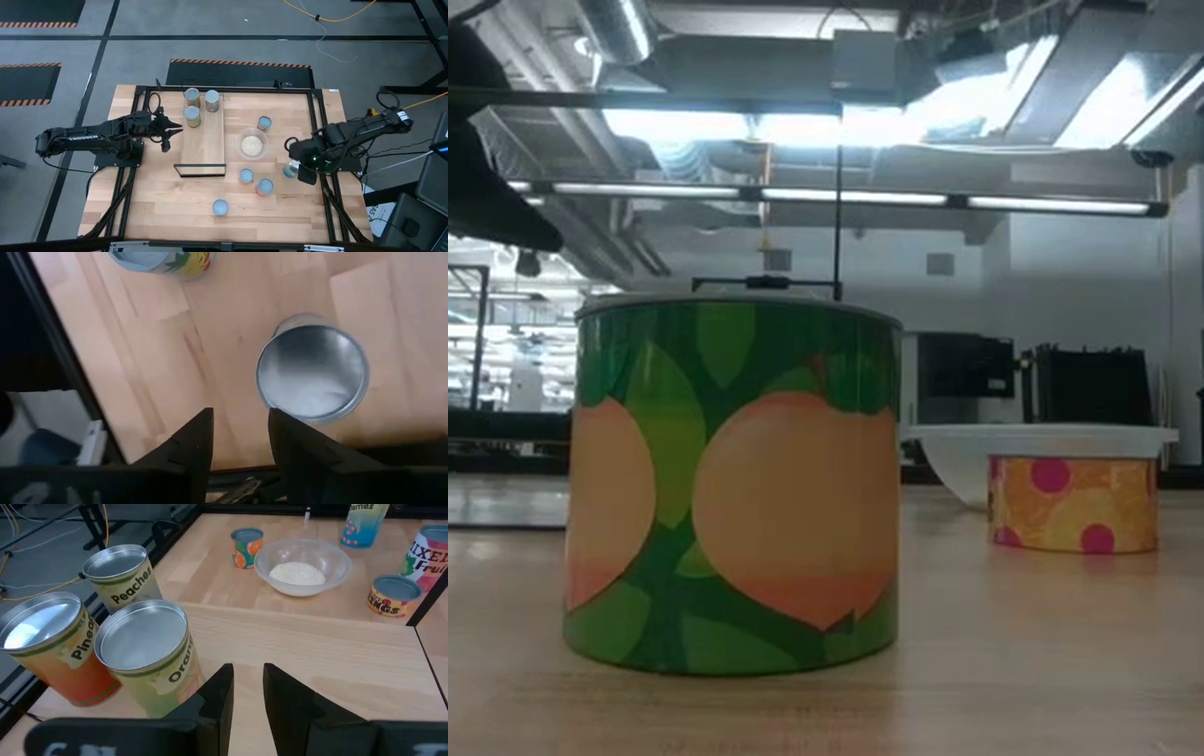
Reaching the silver-topped can at (313, 373) means the fingers travel five centimetres to the right, one centimetre up and four centimetres forward.
